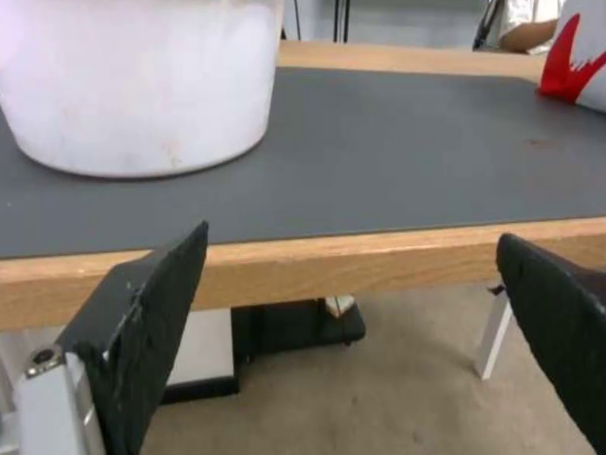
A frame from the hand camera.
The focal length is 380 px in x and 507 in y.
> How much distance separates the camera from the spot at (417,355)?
roughly 126.8 cm
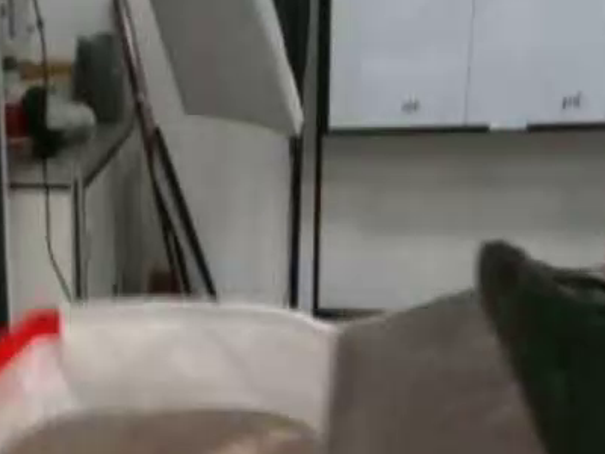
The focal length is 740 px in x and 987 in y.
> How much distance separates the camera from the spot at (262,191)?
roughly 284.3 cm
